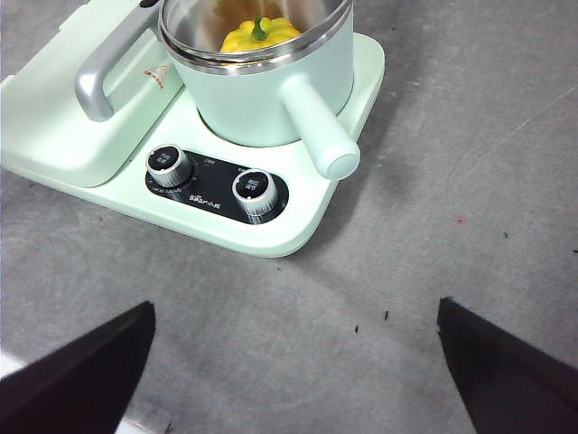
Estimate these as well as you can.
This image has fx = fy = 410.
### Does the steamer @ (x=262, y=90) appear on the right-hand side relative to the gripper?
no

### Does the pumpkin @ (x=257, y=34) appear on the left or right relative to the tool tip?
left

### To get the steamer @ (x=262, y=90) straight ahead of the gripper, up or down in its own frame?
up

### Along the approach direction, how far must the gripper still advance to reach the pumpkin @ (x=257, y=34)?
28.6 cm

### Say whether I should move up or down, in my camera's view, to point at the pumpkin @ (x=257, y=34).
up

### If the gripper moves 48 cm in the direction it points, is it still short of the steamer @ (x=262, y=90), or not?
no

